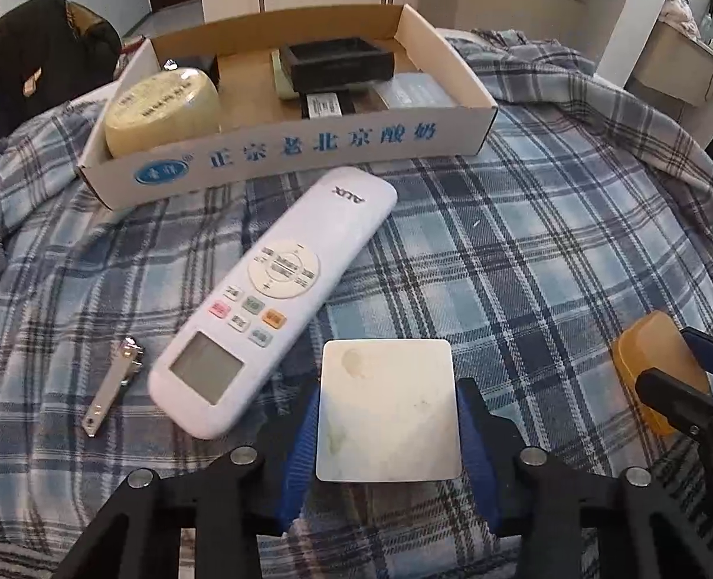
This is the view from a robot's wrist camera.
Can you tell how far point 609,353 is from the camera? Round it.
roughly 14cm
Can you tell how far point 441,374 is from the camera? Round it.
roughly 11cm
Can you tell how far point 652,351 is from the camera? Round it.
roughly 12cm
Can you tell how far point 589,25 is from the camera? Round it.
roughly 105cm
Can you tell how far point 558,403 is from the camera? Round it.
roughly 13cm
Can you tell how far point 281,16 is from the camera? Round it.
roughly 25cm
